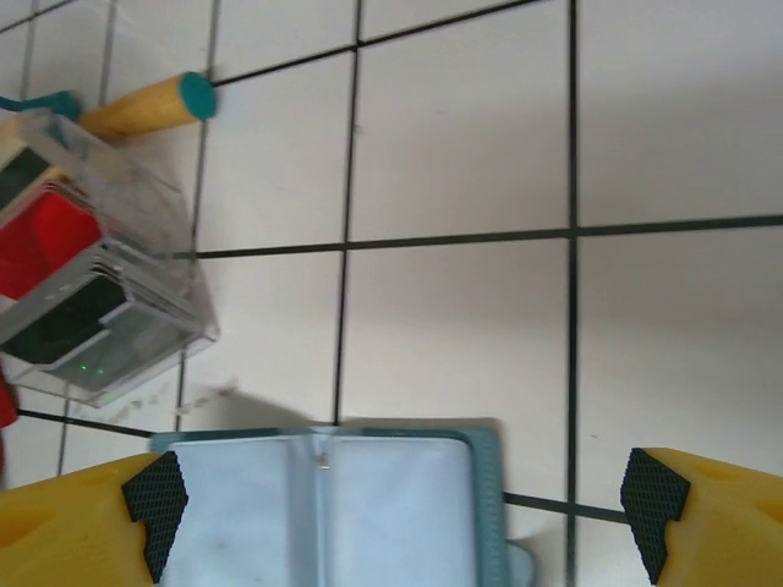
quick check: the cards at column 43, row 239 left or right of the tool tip left
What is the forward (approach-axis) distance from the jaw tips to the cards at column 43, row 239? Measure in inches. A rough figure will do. 6 in
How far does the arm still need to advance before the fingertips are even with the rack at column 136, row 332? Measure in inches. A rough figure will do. 5 in
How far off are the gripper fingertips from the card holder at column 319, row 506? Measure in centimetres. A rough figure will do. 14 cm
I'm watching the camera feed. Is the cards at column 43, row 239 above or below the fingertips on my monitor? above
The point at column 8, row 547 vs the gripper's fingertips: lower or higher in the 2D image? lower
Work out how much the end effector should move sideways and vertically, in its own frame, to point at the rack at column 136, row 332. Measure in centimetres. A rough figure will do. 13 cm to the left / 5 cm down
